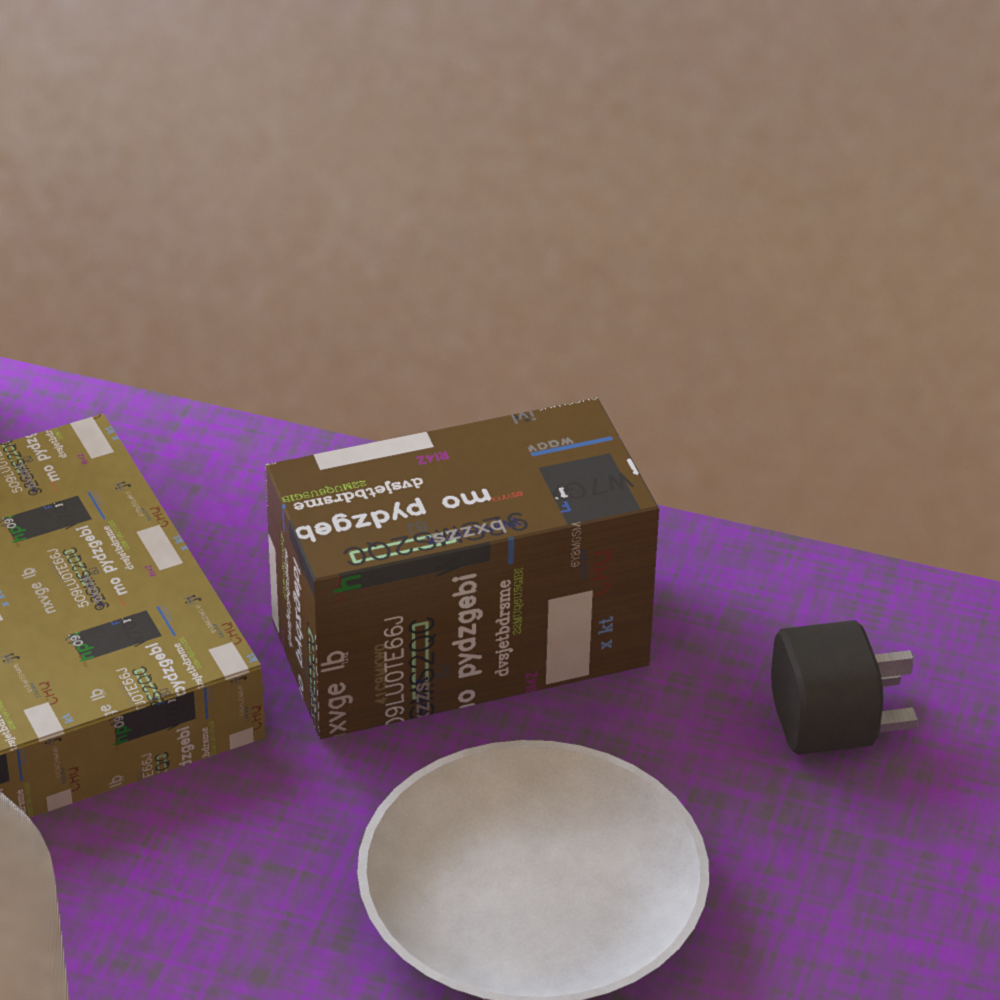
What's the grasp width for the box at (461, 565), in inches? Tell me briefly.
Just about 3.9 inches.

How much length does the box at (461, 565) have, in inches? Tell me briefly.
Maybe 5.8 inches.

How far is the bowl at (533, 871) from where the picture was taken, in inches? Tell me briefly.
Its depth is about 41.8 inches.

